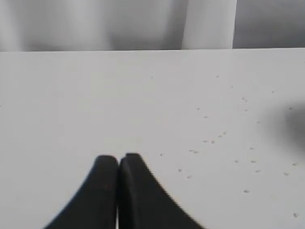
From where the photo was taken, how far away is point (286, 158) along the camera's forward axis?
41.3 centimetres

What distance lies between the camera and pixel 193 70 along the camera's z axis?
60.6cm

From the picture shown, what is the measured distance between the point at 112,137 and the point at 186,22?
1.070 feet

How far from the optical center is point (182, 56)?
0.66 meters

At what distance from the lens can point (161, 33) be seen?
70.6 cm

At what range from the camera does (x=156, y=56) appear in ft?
2.17

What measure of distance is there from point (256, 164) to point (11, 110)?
0.29 m

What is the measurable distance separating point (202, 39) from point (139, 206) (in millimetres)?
629

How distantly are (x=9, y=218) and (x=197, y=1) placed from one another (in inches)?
18.74

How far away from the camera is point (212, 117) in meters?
0.48

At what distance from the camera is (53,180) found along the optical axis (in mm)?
372

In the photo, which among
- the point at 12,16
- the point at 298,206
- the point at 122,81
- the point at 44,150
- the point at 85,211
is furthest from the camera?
the point at 12,16

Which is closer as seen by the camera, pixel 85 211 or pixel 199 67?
pixel 85 211

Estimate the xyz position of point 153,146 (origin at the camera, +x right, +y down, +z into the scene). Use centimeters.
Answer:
(0.1, 3.3, 42.6)

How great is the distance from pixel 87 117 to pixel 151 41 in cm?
28.6

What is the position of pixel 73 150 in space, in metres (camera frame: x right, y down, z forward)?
(-0.083, 0.038, 0.415)

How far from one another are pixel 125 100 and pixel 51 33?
25.1cm

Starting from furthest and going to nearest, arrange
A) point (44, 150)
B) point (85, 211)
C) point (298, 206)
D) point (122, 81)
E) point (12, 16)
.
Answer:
point (12, 16), point (122, 81), point (44, 150), point (298, 206), point (85, 211)

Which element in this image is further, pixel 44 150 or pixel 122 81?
pixel 122 81

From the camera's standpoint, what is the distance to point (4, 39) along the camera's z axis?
0.67 meters

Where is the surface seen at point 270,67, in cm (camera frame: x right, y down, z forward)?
(17.6, -7.1, 61.8)

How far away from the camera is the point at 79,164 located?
39.3 centimetres

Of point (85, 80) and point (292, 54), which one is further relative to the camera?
point (292, 54)
